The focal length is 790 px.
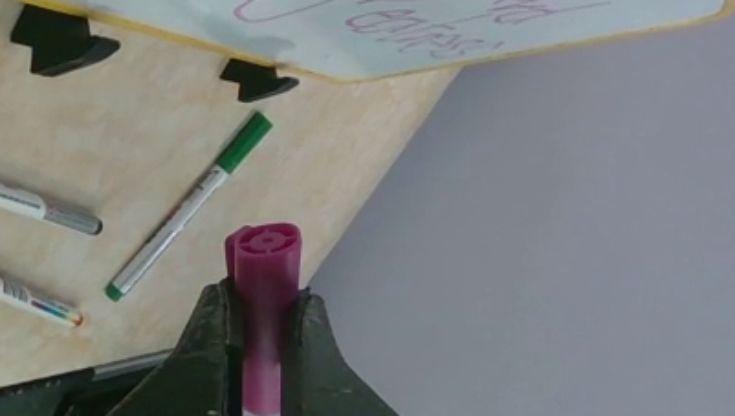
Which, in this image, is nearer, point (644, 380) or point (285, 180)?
point (285, 180)

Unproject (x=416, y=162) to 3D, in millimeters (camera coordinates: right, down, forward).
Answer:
(48, -48, 837)

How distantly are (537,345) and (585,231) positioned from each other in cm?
12.0

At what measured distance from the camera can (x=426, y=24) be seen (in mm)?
347

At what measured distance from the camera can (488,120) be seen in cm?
82.0

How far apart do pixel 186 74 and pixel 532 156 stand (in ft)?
1.63

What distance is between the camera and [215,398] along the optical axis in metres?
0.09

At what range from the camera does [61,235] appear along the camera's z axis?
37.2 cm

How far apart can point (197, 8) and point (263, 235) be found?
162 mm

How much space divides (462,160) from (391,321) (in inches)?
7.18

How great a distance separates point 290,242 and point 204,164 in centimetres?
32.8

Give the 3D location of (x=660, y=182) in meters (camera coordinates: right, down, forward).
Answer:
(0.268, -0.024, 0.777)

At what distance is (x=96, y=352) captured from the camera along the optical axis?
490 millimetres

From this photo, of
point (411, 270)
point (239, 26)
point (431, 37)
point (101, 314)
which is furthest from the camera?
point (411, 270)

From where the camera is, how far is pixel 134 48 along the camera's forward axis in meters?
0.33

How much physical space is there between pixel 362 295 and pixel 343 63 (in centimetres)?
46.2

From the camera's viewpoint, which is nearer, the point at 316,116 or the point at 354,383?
the point at 354,383

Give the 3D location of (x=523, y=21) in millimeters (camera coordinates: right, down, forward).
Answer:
(68, -84, 367)

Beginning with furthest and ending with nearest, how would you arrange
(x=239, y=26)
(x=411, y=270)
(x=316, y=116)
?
1. (x=411, y=270)
2. (x=316, y=116)
3. (x=239, y=26)

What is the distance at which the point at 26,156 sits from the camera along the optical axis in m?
0.32

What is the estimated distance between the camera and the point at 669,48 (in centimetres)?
77.8

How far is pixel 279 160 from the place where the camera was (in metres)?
0.54
